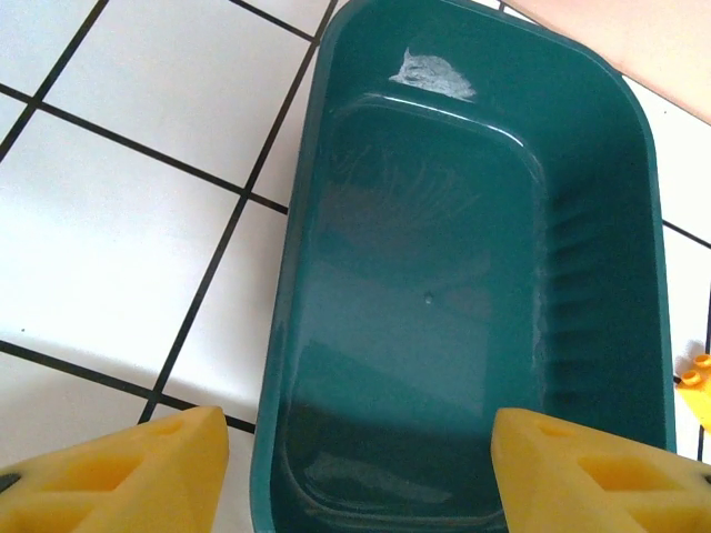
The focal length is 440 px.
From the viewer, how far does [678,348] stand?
10.64 inches

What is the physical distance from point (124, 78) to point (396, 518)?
0.241 metres

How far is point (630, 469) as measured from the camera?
0.070m

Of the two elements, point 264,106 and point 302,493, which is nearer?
point 302,493

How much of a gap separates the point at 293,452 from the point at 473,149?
18.6cm

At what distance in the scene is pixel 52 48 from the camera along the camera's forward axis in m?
0.201

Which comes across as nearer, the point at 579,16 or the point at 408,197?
the point at 408,197

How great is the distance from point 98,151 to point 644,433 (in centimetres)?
26.3

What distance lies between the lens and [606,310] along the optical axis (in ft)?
0.681

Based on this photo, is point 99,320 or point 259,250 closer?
point 99,320

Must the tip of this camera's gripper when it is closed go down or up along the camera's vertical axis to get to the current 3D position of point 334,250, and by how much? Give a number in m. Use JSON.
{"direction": "up", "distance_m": 0.043}

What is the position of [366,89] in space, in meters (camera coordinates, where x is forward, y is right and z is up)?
(0.231, 0.007, 0.095)

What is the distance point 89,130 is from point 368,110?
0.136 m

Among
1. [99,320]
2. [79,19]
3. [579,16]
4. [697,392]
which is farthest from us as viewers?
[579,16]

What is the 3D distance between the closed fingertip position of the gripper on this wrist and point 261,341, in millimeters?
114

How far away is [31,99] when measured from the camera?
0.194 m

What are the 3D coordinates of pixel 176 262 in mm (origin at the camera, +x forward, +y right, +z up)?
(197, -80, 3)

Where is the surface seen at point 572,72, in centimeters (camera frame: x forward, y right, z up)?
(21.5, 10.8, 9.7)

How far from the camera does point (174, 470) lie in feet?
0.226

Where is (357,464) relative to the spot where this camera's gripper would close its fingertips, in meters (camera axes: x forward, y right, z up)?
(0.104, 0.000, -0.054)

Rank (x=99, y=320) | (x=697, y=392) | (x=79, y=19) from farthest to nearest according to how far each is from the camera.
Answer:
(x=697, y=392), (x=79, y=19), (x=99, y=320)

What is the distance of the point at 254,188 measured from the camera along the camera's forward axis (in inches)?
8.45

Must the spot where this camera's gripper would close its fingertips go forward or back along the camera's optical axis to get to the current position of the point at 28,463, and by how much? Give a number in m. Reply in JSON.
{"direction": "back", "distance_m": 0.026}

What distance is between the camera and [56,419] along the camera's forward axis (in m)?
0.171

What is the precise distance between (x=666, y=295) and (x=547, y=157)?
10.6 cm

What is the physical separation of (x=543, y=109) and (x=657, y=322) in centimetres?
12.5

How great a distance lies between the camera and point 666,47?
0.932ft
